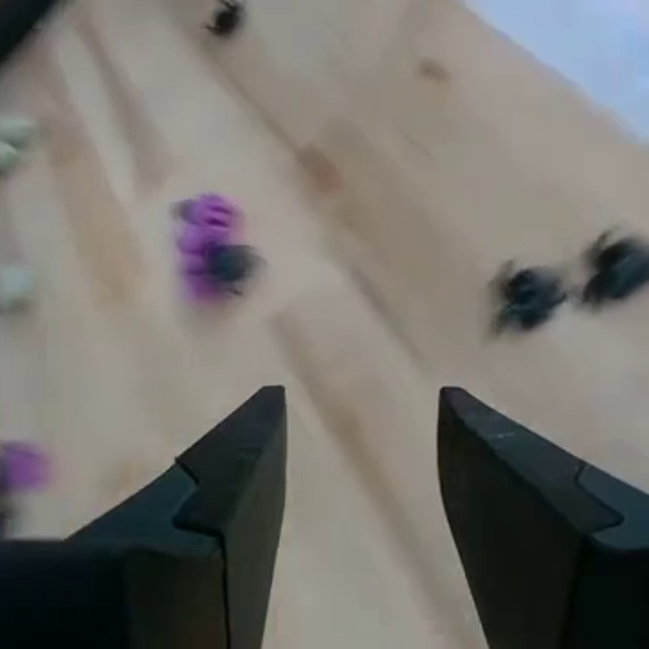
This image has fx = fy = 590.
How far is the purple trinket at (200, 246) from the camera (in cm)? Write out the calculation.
True span ≈ 2.8 cm
Edge pixels: (179, 249), (237, 243)
Span in pixels = √((237 - 179)² + (249 - 243)²) = 58 px
Distance from the camera = focal length · true span / span in pixels = 590 · 2.8 / 58 = 28.5 cm
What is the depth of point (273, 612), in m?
0.216
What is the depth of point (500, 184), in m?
0.225
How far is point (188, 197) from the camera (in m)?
0.321
